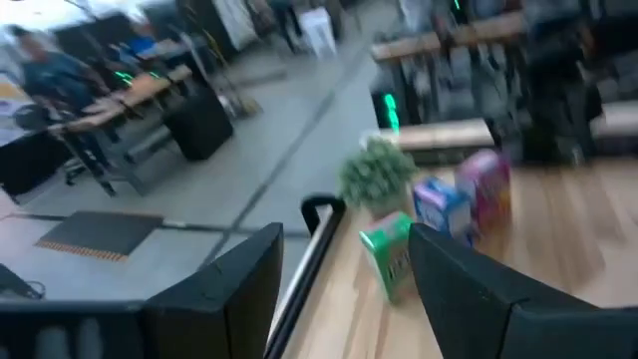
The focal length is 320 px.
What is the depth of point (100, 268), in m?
2.32
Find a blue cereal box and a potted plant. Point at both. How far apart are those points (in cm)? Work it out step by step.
Blue cereal box: pixel (442, 203), depth ≈ 43.8 cm
Potted plant: pixel (375, 176), depth ≈ 56.9 cm
Gap in the image plane ≈ 8.0 cm
Depth gap = 56.9 - 43.8 = 13.1 cm
Total distance = √(gap in the image plane² + depth gap²) = √(8.0² + 13.1²) = 15.3 cm
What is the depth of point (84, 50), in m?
3.56
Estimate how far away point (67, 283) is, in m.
2.29
